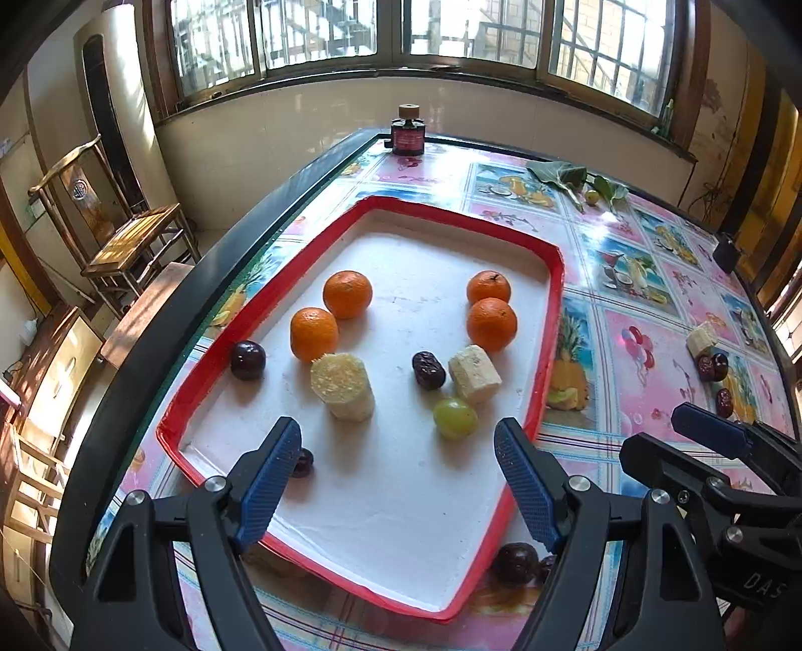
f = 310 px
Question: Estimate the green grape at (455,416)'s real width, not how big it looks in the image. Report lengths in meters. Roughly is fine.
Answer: 0.02 m

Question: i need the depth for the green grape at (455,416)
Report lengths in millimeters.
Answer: 157 mm

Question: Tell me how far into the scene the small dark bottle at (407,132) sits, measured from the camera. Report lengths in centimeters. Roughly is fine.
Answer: 40 cm

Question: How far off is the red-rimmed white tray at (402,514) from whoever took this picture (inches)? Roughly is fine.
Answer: 6 in

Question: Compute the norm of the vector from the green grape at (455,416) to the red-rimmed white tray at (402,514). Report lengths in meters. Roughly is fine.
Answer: 0.06 m

